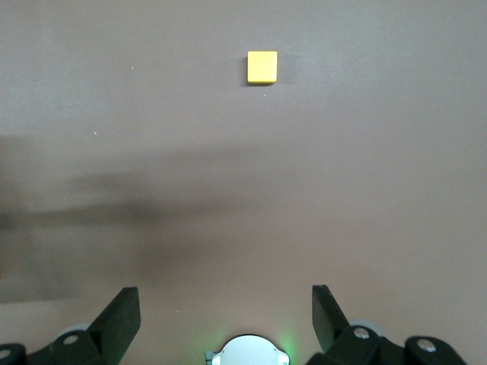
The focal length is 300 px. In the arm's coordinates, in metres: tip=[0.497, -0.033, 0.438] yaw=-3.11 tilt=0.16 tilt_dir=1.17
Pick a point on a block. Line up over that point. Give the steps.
Block: pixel (261, 61)
Going straight down, the gripper lands at: (252, 157)
Gap right in the image ≈ 0.019 m
Gap up in the image ≈ 0.175 m
Image right, in the arm's axes = (cos(yaw), sin(yaw)) = (cos(-3.11), sin(-3.11)) = (-1.000, -0.032)
Image up, in the arm's axes = (-sin(yaw), cos(yaw)) = (0.032, -1.000)
Move = gap right · image right + gap up · image up = 0.019 · (-1.000, -0.032) + 0.175 · (0.032, -1.000) = (-0.013, -0.176) m
Target = tip + move = (0.497, -0.033) + (-0.013, -0.176) = (0.484, -0.209) m
Length of the move = √((-0.013)² + (-0.176)²) = 0.176 m
Lined up before moving (within 0.02 m)? 0.176 ≥ 0.02, so no
